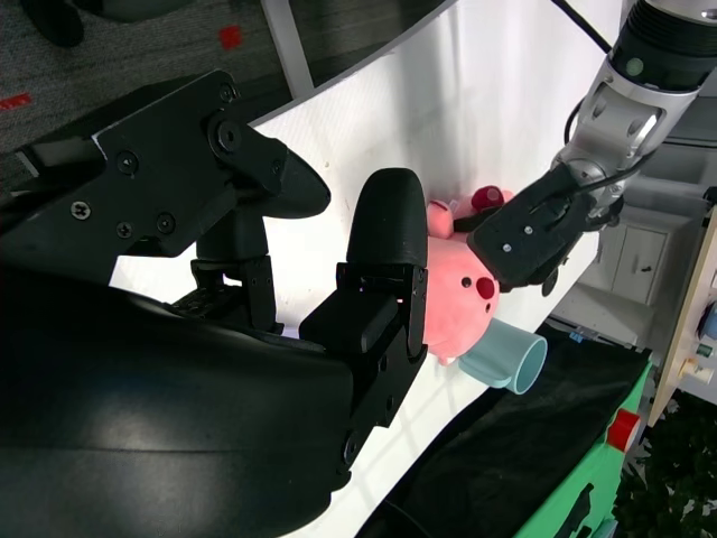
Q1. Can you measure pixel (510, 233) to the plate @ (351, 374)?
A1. no plate in view

Q2. Where in the image do you see a doll, and how far from the camera (in centimetres)?
A2. (459, 286), 36.9 cm

